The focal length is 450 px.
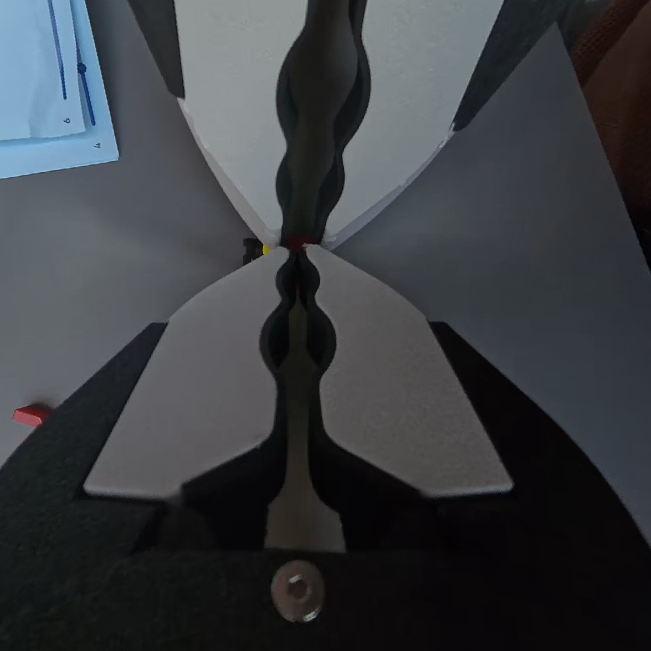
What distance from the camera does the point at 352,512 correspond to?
77 mm

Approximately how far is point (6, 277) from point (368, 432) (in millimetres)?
137

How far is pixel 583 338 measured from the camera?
6.56 inches

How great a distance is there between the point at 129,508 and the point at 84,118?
0.451 feet

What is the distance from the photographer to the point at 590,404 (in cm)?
16.7

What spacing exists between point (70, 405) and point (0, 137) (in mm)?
116

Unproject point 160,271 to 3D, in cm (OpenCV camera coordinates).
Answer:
(-5.7, -1.9, 14.9)

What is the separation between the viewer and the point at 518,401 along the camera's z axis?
0.265 feet

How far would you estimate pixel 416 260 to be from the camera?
160 mm

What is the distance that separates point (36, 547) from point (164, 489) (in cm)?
1.6

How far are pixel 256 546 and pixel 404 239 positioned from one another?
114 millimetres

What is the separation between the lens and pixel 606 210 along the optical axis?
16.8cm

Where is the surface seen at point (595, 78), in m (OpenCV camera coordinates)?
(0.136, -0.126, 0.221)

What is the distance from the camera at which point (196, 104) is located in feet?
0.314

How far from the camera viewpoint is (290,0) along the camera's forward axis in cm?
8.0

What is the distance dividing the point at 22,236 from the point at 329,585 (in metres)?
0.149

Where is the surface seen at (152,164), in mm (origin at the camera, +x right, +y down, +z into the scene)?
(-61, -57, 149)

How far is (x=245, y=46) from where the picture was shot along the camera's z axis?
0.282ft
